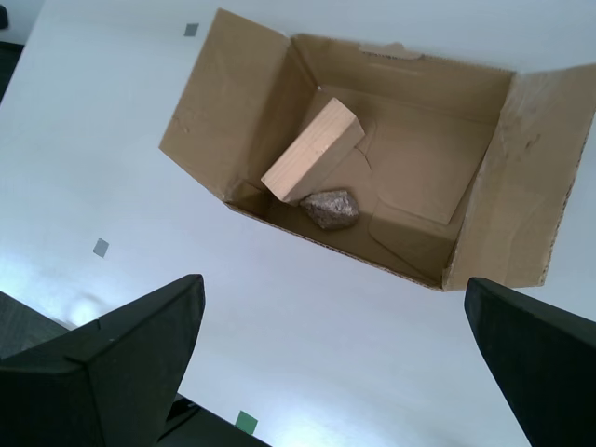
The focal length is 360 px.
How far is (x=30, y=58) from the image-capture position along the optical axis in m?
0.700

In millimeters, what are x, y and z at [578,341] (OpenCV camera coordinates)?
(51, 22, 68)

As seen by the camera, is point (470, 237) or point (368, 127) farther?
point (368, 127)

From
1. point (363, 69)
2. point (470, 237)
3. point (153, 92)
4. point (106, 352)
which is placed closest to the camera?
point (106, 352)

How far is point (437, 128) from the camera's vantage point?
423 millimetres

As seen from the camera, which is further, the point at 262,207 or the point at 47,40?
the point at 47,40

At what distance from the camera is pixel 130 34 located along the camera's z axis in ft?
2.033

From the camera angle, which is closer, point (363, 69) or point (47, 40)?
point (363, 69)

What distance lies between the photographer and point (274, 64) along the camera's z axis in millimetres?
386

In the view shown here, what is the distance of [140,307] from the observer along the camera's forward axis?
81mm

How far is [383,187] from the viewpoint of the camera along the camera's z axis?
432mm

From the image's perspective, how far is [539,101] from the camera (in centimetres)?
27.6

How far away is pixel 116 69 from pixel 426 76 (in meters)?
0.527

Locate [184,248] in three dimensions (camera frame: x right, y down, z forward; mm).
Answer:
(-172, 32, 510)

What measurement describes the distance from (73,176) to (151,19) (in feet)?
0.979

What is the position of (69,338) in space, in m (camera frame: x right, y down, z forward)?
(-0.044, 0.021, 0.067)

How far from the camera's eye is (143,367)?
0.075 m

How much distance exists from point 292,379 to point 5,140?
2.319 ft

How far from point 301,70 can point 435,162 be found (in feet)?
0.628

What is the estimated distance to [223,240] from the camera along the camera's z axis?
0.492m

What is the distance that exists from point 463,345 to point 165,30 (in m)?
0.637

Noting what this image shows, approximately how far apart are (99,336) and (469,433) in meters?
0.406

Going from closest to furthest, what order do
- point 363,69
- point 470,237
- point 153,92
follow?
point 470,237 → point 363,69 → point 153,92
